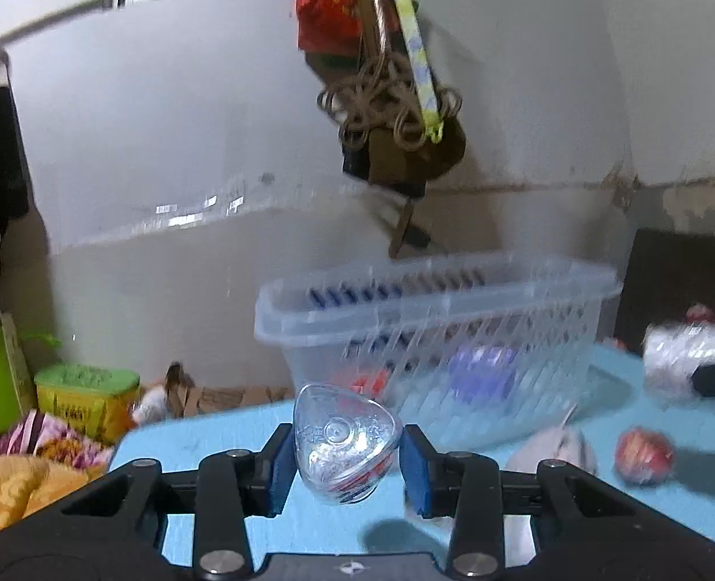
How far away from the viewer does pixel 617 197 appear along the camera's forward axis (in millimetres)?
1231

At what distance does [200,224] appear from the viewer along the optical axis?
1.01 metres

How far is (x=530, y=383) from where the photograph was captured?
29.9 centimetres

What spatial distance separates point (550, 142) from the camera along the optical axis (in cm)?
116.4

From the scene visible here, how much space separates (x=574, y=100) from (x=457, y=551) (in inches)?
57.33

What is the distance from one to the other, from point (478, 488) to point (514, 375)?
227 millimetres

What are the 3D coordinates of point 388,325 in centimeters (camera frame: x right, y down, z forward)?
(1.8, 2.0, 24.8)

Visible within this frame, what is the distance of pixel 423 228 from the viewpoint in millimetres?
1108

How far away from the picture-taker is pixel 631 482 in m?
0.23

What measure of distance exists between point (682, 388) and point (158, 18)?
1.30m

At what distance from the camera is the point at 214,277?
1.04m

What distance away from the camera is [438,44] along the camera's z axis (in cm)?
106.5

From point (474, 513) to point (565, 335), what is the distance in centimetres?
26.2

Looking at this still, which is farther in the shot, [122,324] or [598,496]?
[122,324]

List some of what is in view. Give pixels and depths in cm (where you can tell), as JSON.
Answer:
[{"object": "red ball", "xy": [643, 455], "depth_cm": 22.2}, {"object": "blue table", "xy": [209, 440], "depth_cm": 35.8}, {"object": "plush toy", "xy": [554, 452]}, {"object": "basket", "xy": [439, 331], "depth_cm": 26.4}, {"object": "clear plastic bottle", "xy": [345, 455]}]

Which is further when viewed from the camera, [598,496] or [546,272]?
[546,272]

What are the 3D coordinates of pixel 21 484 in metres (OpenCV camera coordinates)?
(-0.645, 0.350, 0.566)
